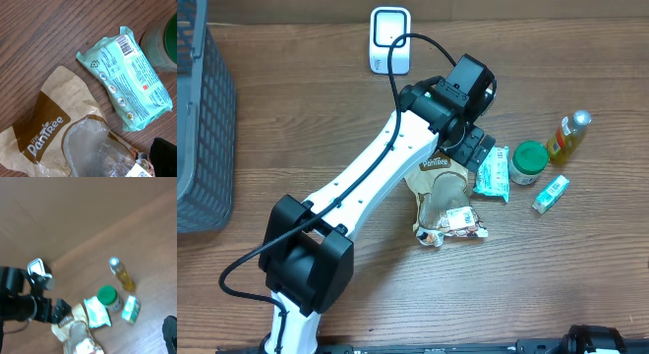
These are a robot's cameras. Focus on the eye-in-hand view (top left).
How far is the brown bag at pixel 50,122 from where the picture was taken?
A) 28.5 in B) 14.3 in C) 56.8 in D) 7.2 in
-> D) 7.2 in
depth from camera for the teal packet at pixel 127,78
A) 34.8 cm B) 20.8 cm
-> B) 20.8 cm
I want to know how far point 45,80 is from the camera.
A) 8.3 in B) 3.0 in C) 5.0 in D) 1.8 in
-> A) 8.3 in
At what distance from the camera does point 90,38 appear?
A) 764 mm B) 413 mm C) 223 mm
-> C) 223 mm
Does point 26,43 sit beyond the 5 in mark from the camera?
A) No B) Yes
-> B) Yes
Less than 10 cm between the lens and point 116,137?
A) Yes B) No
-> B) No
